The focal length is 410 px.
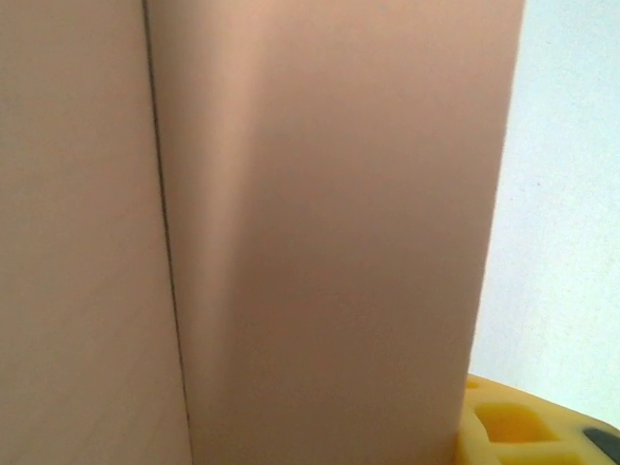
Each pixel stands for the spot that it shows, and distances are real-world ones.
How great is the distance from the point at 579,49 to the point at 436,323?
24.0cm

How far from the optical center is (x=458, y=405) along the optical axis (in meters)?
0.060

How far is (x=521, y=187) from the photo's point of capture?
0.228m

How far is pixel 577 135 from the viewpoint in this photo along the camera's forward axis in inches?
8.46

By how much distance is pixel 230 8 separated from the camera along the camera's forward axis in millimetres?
48

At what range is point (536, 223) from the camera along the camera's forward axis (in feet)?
0.716

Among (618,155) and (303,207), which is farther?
(618,155)

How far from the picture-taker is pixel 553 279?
206 mm

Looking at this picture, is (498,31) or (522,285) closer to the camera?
(498,31)

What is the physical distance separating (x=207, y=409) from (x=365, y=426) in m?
0.024

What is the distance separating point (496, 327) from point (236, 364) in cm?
19.6

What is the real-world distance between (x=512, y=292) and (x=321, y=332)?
19.2 cm

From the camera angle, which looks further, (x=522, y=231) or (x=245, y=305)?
(x=522, y=231)

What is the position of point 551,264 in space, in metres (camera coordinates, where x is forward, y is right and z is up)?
(0.208, 0.123, -0.016)

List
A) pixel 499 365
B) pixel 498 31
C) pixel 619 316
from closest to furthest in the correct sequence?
pixel 498 31 < pixel 619 316 < pixel 499 365

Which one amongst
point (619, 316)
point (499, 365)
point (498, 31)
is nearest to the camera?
point (498, 31)

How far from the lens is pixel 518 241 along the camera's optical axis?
22.2 centimetres

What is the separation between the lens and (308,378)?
6.0cm

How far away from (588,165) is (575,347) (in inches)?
3.57

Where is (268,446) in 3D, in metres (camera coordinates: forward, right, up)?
(0.063, -0.006, -0.033)

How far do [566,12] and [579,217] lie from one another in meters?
0.122

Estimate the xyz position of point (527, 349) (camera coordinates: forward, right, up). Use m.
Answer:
(0.206, 0.109, -0.059)

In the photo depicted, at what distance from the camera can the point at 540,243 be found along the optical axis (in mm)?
215
